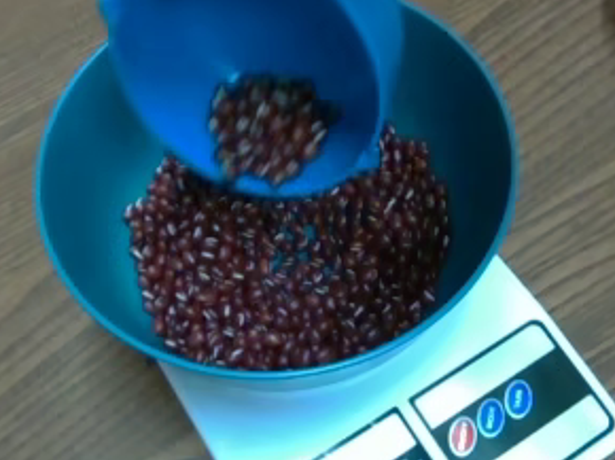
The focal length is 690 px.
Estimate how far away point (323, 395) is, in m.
0.286
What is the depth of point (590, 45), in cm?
38.7
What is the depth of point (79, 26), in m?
0.408
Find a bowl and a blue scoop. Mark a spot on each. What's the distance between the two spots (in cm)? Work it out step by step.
Bowl: at (102, 151), depth ≈ 27.3 cm
Blue scoop: at (238, 3), depth ≈ 20.1 cm
Offset in the image plane ≈ 6.7 cm
Depth offset = 27.3 - 20.1 = 7.2 cm
Distance = √(offset in the image plane² + depth offset²) = √(6.7² + 7.2²) = 9.8 cm
